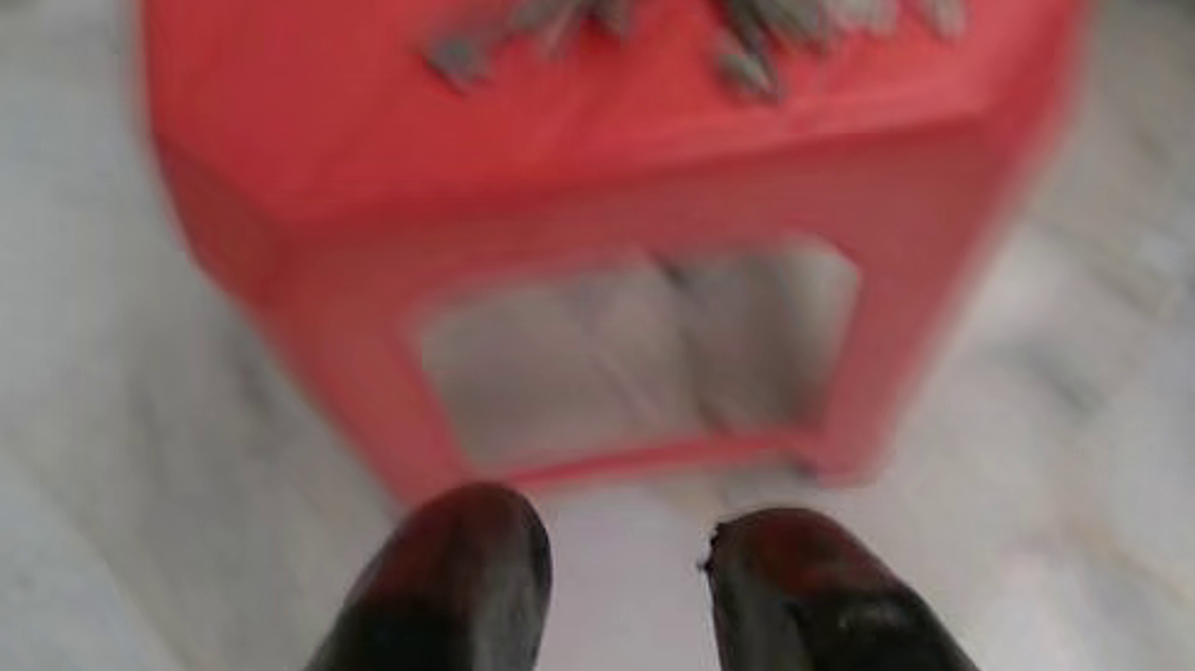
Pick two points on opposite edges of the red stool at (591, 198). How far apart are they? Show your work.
True size ≈ 23.5 cm
Edges: (174, 198), (1015, 198)
Size in pixels = 1015 − 174 = 841 px
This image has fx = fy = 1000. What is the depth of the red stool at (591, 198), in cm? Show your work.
Depth = focal length × true size / size in pixels = 1000 × 23.5 / 841 = 27.9 cm
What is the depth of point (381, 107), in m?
0.260
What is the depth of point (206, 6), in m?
0.269
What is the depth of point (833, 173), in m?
0.257
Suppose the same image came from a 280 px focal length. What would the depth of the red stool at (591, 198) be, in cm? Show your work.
Depth = focal length × true size / size in pixels = 280 × 23.5 / 841 = 7.8 cm
